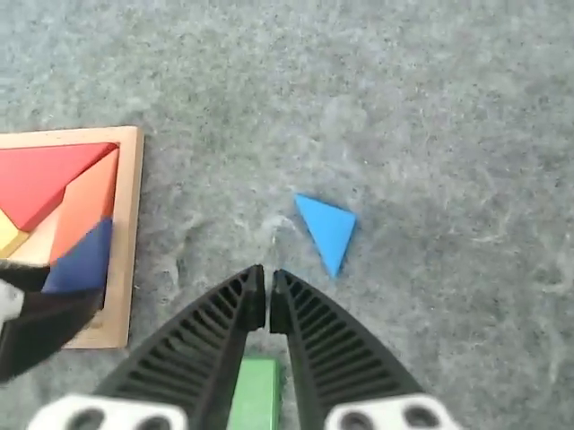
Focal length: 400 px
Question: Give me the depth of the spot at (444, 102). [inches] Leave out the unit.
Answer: 8.8

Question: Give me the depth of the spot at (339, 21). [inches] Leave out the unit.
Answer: 9.6

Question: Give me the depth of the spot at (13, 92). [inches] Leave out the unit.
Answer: 10.1

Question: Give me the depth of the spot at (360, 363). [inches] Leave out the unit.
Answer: 3.5

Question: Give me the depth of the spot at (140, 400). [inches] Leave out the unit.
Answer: 3.0

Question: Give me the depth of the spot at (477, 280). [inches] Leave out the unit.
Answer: 7.9

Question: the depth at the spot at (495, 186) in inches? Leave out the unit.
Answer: 8.2

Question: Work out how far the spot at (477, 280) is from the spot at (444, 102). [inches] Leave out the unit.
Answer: 3.8

